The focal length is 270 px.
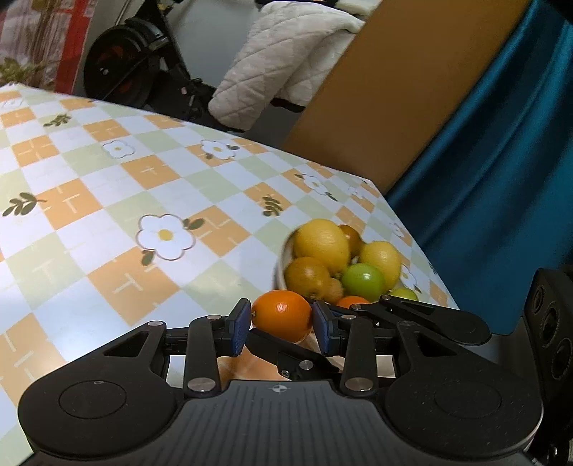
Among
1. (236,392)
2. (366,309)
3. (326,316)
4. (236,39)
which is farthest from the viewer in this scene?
(236,39)

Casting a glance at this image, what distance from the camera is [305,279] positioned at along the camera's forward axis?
0.744 feet

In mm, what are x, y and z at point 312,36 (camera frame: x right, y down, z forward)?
(88, -574, 578)

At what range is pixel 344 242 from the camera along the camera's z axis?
27.0 centimetres

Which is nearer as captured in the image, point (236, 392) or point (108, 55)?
point (236, 392)

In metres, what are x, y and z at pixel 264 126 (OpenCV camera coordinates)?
(-0.071, -0.520, 1.123)

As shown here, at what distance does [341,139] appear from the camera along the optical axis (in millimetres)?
638

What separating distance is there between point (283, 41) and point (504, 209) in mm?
710

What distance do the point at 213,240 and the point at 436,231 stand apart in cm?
59.2

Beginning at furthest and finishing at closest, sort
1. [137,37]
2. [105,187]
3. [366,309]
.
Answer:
[137,37]
[105,187]
[366,309]

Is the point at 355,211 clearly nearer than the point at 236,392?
No

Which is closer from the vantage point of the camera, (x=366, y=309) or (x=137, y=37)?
(x=366, y=309)

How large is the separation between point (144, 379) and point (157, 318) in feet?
0.436

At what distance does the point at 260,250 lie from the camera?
11.10 inches

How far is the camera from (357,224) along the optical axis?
43.9 centimetres

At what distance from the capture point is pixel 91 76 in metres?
0.829

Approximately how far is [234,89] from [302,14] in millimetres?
316

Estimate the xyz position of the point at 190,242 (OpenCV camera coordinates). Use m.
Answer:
(-0.084, -0.001, 0.241)

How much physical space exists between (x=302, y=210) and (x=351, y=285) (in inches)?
5.93

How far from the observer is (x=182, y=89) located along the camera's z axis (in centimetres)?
72.4

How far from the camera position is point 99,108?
0.306 metres

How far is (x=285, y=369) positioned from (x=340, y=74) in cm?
63.2

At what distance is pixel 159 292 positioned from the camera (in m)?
0.191
